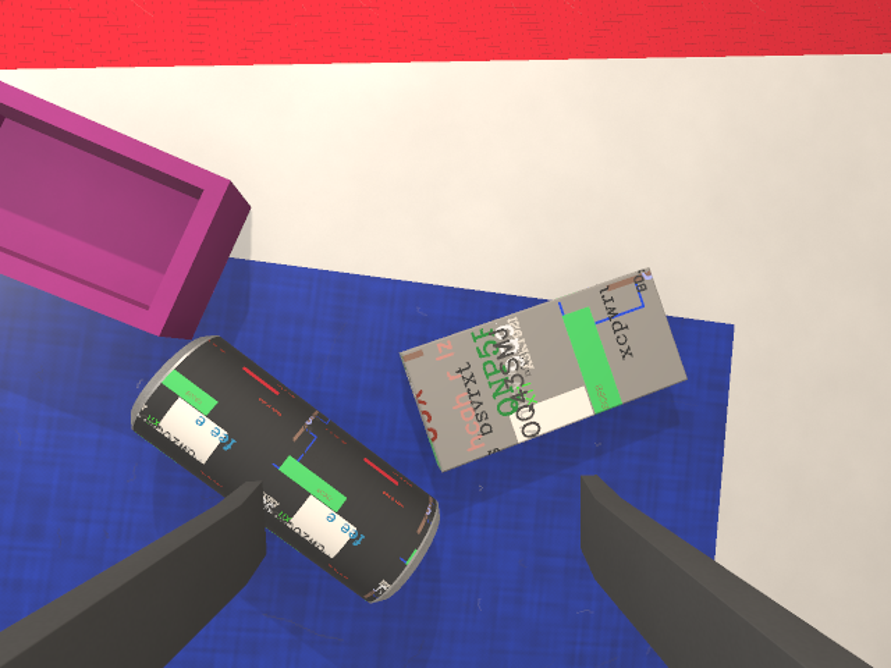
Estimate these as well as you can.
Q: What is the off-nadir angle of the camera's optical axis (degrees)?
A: 8
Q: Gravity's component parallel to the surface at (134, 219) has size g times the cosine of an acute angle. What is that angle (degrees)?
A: 90
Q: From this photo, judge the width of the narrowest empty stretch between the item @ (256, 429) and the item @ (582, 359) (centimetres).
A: 1.2
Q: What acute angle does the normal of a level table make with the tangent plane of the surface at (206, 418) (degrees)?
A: 87
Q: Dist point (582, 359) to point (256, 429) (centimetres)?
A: 15.7
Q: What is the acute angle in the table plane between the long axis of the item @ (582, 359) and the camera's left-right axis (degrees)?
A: 19
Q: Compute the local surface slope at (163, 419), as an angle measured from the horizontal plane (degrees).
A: 22
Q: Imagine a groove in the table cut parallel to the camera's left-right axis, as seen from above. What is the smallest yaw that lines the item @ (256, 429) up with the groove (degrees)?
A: 38
